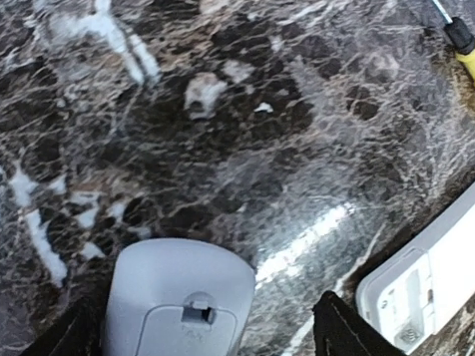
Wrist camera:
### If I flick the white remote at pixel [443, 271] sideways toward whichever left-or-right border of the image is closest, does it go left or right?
right

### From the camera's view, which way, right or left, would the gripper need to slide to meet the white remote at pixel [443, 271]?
right

